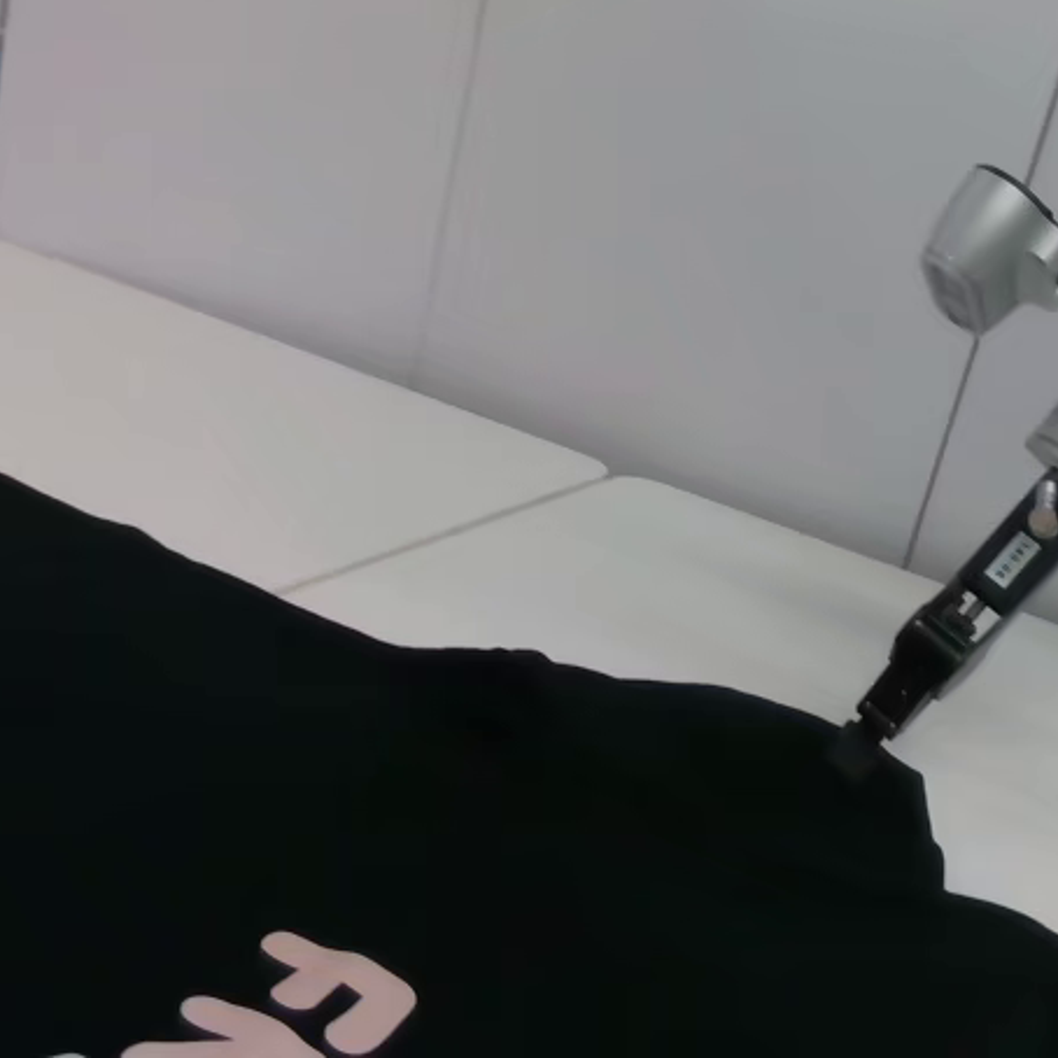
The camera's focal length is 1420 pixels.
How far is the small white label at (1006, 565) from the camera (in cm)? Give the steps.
True size ≈ 2.0 cm
Edges: (993, 581), (1032, 538)
Size in the image = √((1032 − 993)² + (581 − 538)²) = 58 px
Distance = focal length × true size ÷ size in the image = 1420 × 2.0 ÷ 58 = 49.0 cm
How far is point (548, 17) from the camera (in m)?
0.87
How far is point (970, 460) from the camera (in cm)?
84.1
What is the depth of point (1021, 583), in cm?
49.8
